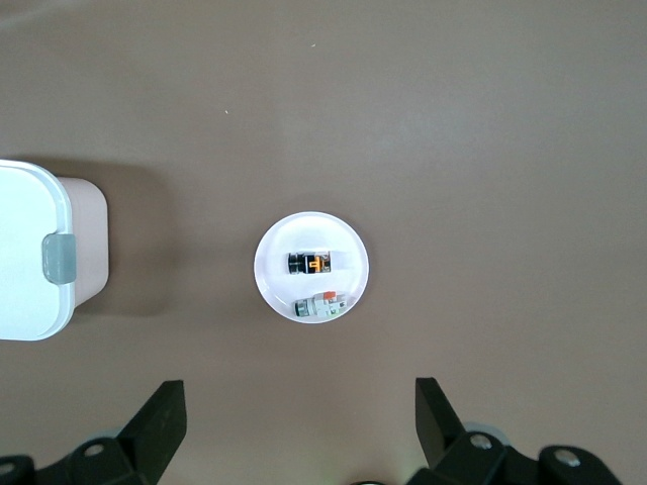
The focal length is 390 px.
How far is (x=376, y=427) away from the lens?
2.271 ft

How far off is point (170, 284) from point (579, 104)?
713mm

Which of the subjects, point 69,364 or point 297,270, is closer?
point 297,270

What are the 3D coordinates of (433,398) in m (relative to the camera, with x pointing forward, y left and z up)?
(0.130, -0.036, -0.052)

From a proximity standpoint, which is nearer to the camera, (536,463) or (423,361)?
(536,463)

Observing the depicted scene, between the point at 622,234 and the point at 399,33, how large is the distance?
475 millimetres

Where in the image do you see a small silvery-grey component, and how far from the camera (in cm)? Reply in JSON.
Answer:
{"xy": [321, 305], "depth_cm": 62.6}

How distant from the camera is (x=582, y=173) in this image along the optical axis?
0.609 m

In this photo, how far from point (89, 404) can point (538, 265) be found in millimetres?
821

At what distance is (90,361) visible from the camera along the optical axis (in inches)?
27.18

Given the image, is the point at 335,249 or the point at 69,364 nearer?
the point at 335,249

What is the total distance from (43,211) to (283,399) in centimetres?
46.8

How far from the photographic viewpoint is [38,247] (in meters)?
0.495

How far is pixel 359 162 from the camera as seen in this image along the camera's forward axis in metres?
0.618

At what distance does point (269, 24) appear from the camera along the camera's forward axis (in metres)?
0.589

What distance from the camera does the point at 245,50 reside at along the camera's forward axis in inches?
23.48

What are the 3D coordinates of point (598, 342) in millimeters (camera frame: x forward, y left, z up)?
(652, -460, -165)

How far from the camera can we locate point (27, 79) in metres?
0.614
